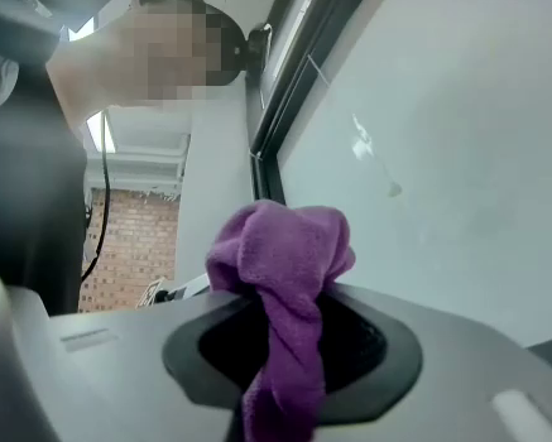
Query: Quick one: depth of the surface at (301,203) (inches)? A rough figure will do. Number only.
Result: 23
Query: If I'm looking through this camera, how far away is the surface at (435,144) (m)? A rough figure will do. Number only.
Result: 0.21
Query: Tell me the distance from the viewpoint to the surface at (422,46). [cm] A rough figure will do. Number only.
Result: 18
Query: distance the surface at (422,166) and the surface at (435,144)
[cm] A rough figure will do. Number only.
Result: 4
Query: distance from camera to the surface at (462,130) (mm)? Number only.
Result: 167
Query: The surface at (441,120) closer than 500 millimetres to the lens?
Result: Yep
